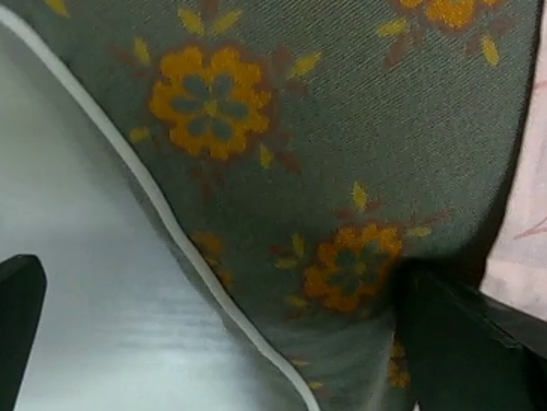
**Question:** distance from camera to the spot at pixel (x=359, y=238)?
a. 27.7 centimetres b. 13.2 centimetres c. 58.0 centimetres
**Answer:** b.

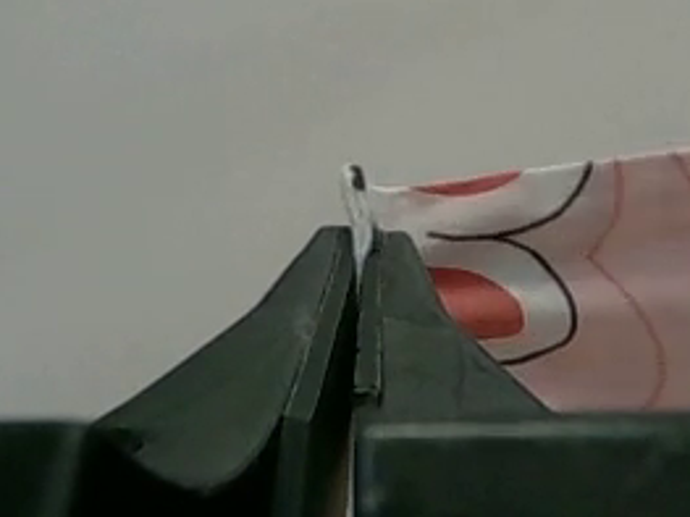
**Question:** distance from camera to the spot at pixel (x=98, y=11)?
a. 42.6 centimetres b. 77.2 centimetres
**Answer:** a.

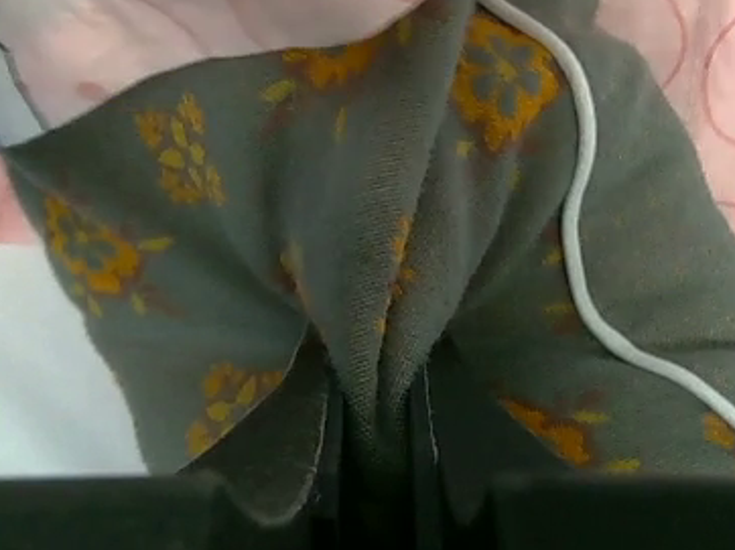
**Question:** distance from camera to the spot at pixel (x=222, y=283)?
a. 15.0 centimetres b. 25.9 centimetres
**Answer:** a.

